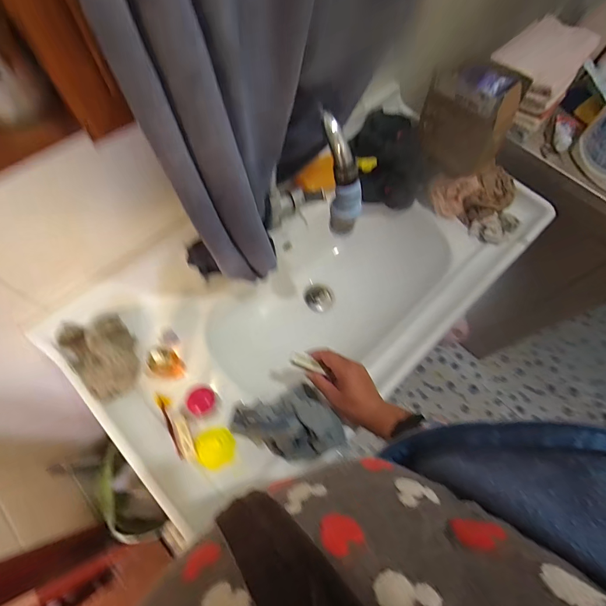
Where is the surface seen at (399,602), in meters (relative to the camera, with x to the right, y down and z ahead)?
(0.043, 0.134, 0.155)

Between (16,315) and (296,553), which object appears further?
(16,315)

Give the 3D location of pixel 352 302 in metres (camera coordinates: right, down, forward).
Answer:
(0.115, -0.001, 0.808)

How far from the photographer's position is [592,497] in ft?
0.573

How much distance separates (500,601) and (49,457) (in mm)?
1107

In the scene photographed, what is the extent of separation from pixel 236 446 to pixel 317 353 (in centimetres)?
19.9

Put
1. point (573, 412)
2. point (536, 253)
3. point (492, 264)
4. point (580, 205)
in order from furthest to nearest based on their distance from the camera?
1. point (573, 412)
2. point (536, 253)
3. point (580, 205)
4. point (492, 264)

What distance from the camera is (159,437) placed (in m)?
0.549

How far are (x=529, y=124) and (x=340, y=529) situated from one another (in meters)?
0.919

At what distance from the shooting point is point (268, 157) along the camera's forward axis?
45.5cm

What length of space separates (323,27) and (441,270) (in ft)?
1.567

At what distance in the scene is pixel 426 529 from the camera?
0.192m

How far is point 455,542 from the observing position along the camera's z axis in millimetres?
179

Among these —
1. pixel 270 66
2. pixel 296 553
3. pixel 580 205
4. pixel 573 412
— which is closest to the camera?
pixel 296 553

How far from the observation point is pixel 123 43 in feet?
0.753

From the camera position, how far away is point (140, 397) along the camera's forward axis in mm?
578

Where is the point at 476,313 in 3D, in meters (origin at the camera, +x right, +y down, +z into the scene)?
(0.729, 0.043, 1.449)

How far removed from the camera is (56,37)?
0.230 m

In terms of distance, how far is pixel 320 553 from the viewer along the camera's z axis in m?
0.185

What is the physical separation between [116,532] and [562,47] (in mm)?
1541

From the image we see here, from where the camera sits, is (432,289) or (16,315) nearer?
(16,315)

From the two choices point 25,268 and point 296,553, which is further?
point 25,268

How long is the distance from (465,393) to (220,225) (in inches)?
49.94
